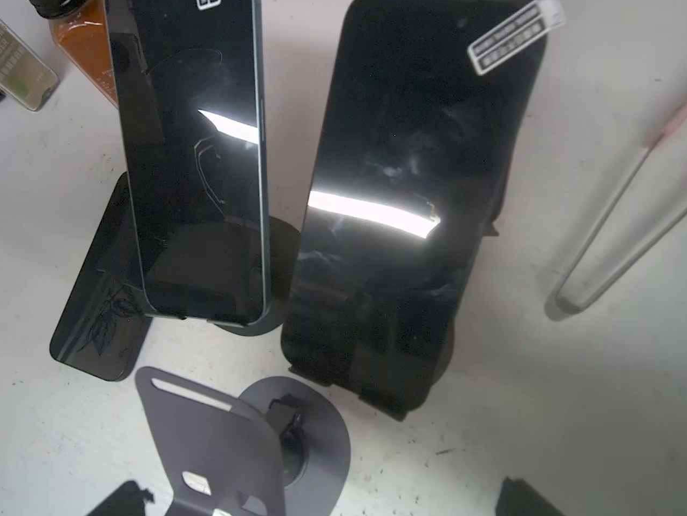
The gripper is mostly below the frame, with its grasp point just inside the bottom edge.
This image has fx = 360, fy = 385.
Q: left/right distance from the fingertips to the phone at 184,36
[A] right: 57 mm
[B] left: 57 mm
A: [B]
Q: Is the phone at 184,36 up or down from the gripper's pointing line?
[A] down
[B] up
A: [B]
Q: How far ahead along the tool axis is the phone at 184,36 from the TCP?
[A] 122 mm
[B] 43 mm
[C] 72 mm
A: [A]
